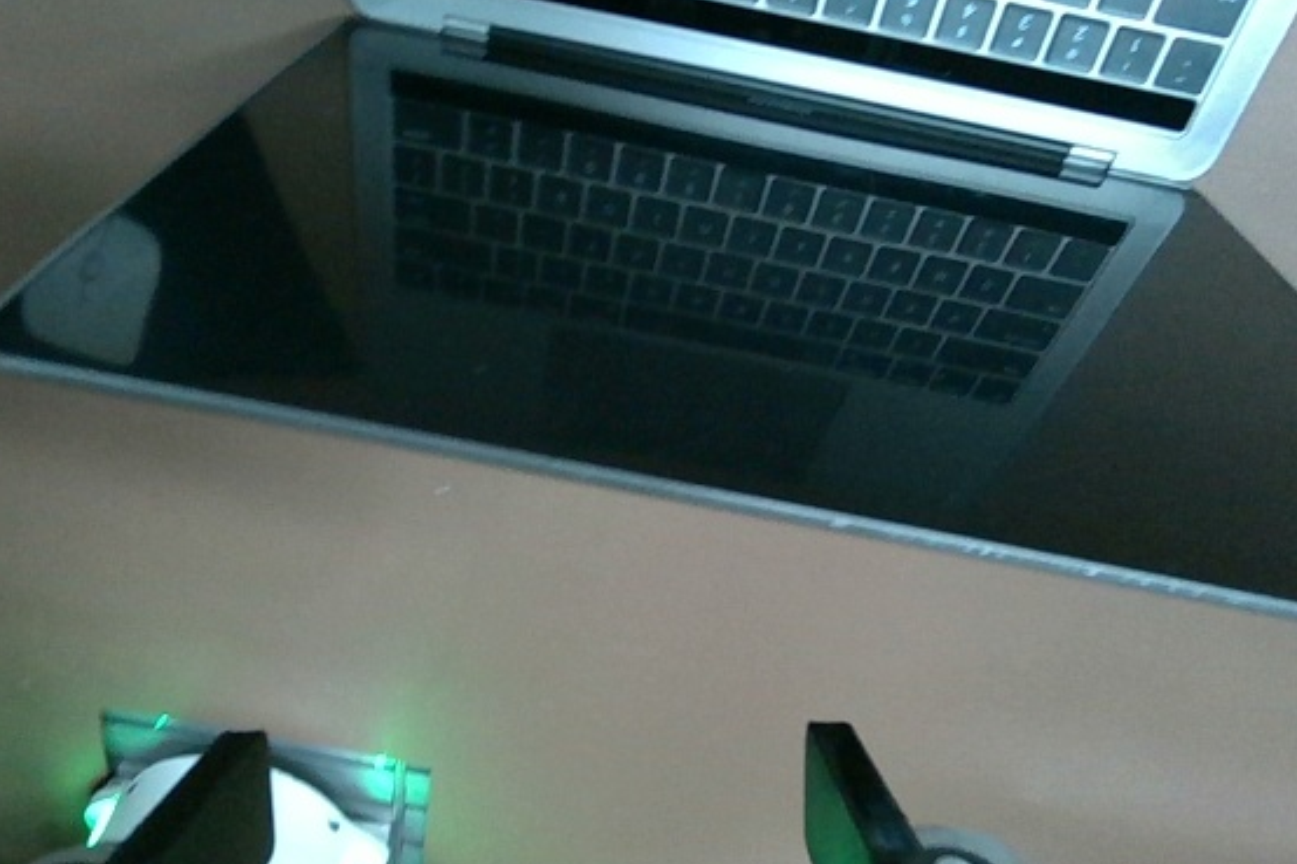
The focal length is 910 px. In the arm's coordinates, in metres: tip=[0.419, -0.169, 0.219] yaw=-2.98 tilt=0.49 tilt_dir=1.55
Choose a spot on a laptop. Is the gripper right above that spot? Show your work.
Laptop: at (1064, 5)
Where the gripper would land: (623, 257)
Offset right in the picture: about 0.141 m
Offset up in the picture: about 0.089 m
Picture right, in the arm's axes = (cos(yaw), sin(yaw)) = (cos(-2.98), sin(-2.98)) = (-0.987, -0.161)
Picture up, in the arm's axes = (-sin(yaw), cos(yaw)) = (0.161, -0.987)
Move = offset right * picture right + offset up * picture up = 0.141 * (-0.987, -0.161) + 0.089 * (0.161, -0.987) = (-0.125, -0.111) m
New position = tip + move = (0.419, -0.169) + (-0.125, -0.111) = (0.294, -0.280) m
Distance to move = sqrt((-0.125)^2 + (-0.111)^2) = 0.167 m
Lined up (within 0.02 m)? 0.167 >= 0.02, so no
